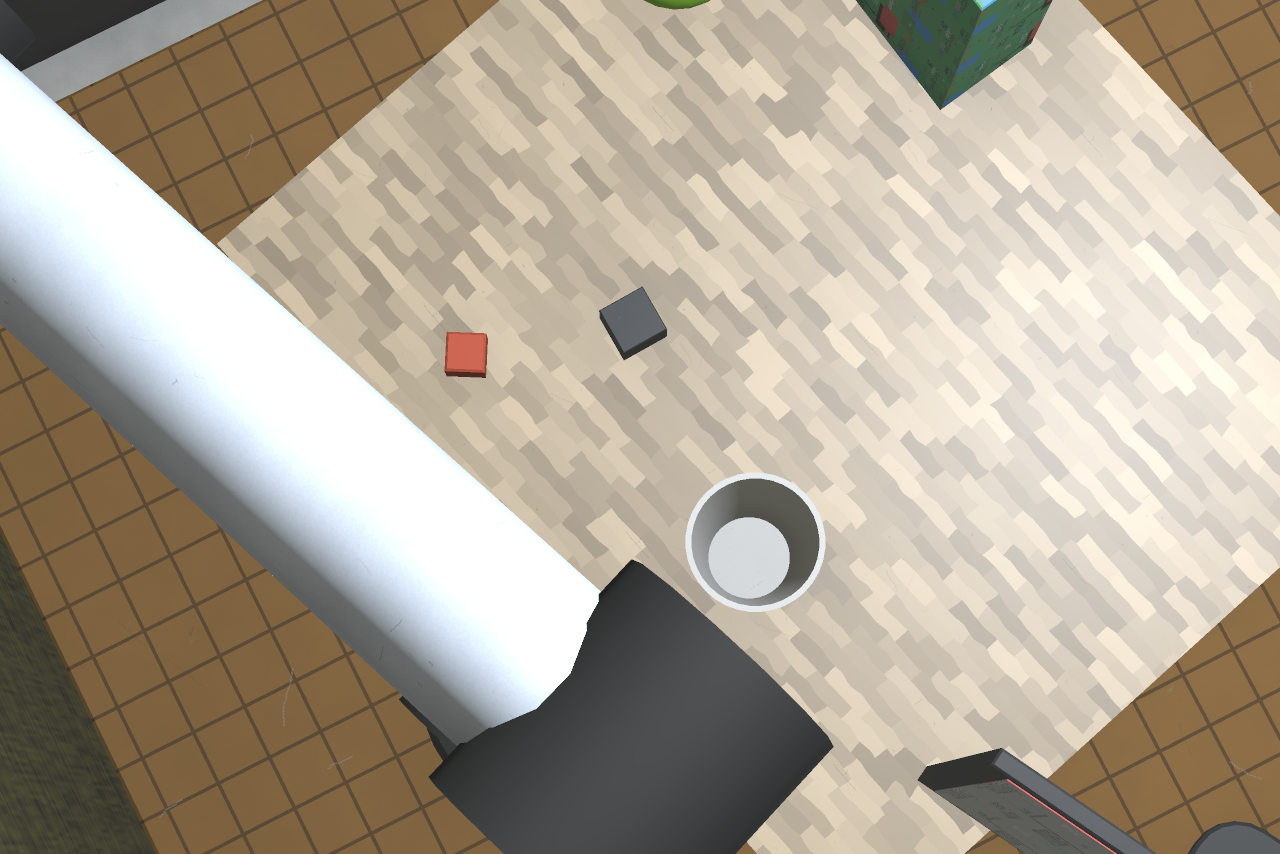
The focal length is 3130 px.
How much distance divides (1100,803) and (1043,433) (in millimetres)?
197

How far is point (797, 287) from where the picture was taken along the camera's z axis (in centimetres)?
167.1

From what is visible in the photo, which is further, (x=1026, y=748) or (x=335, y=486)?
(x=1026, y=748)

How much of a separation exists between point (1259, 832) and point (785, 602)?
28.7 cm

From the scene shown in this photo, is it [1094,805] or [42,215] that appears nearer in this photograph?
[42,215]

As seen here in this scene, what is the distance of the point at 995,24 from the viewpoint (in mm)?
1546

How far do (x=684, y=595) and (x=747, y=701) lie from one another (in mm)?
719

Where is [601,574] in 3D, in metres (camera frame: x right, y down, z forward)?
(-0.020, 0.078, 1.651)

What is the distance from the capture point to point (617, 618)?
0.947 meters

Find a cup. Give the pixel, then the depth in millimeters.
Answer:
(755, 542), 1649 millimeters

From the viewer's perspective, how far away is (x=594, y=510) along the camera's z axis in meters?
1.655

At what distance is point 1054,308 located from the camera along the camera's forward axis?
1670mm

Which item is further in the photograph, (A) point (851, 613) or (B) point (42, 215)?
(A) point (851, 613)

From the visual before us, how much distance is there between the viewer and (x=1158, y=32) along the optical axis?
169.1cm

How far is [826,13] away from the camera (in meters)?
1.690

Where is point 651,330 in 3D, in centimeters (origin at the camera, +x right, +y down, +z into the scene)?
(0.6, -5.1, 164.1)

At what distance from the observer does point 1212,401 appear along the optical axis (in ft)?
5.457

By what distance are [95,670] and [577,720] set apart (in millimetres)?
763
